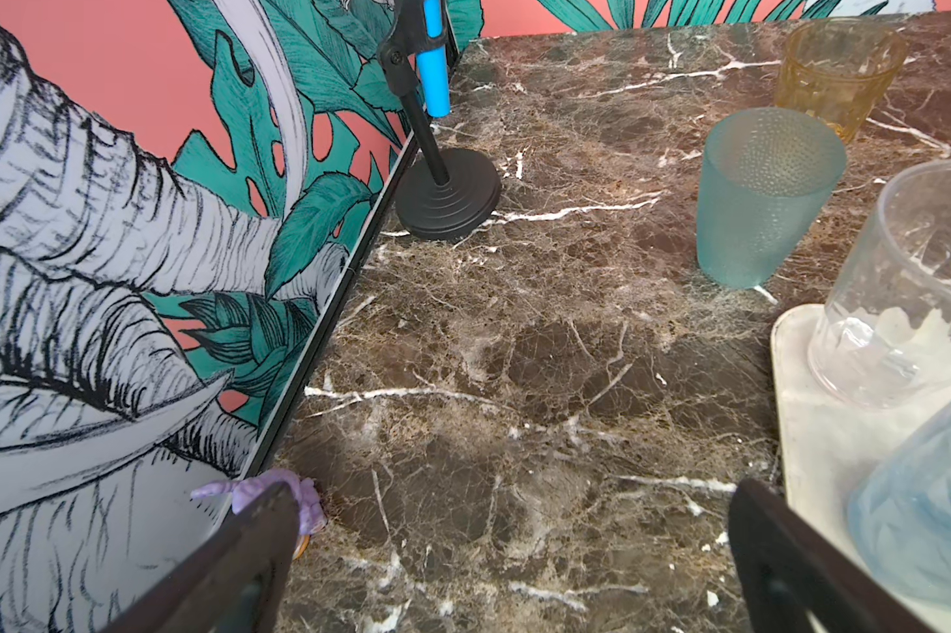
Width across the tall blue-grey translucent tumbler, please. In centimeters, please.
7.5
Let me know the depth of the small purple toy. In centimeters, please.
25.3
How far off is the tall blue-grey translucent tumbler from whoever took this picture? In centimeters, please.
27.5
